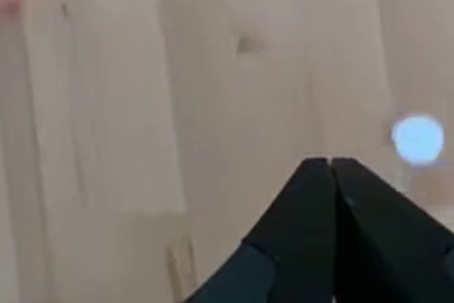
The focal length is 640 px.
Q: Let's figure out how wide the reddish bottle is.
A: 2.8 cm
